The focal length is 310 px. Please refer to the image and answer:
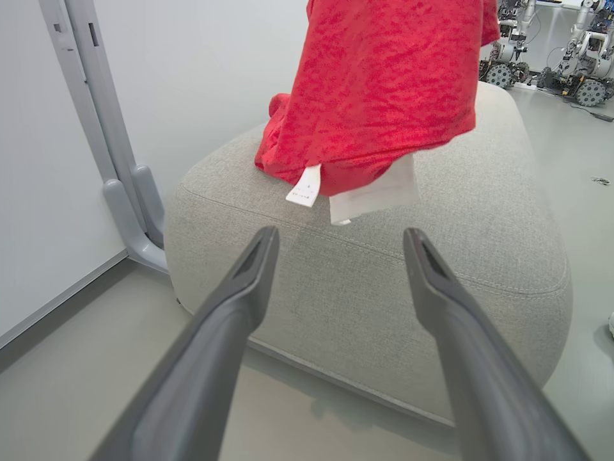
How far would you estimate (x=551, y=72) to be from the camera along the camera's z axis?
267.7cm

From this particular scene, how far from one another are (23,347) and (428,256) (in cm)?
77.0

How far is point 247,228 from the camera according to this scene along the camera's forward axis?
39.9 centimetres

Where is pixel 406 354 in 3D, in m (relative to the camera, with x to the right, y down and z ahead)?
(0.116, 0.144, 0.357)

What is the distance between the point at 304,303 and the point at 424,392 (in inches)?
7.26

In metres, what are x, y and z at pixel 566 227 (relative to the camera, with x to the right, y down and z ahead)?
(0.855, -0.008, 0.948)

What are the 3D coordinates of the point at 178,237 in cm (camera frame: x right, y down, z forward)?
(-18.1, 1.0, 45.7)

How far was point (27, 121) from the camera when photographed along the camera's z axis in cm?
47.8

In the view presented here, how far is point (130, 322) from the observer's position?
25.22 inches

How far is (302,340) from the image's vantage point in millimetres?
430

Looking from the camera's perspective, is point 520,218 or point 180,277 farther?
point 180,277

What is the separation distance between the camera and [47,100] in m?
0.493

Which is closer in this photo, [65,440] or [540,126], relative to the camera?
[65,440]

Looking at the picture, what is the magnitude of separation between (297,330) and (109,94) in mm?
539

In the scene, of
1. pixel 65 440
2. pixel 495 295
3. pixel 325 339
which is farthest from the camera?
pixel 65 440

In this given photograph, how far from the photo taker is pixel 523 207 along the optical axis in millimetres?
384

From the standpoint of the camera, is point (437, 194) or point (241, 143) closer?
point (437, 194)

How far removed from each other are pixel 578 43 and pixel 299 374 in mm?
3391

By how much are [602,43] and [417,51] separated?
10.742 feet

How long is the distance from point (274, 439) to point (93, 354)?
36.2 centimetres

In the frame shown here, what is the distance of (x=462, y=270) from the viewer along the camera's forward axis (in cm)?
32.2

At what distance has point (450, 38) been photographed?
0.153m

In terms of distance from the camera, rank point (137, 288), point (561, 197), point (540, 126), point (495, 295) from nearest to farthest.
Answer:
point (495, 295) → point (137, 288) → point (561, 197) → point (540, 126)
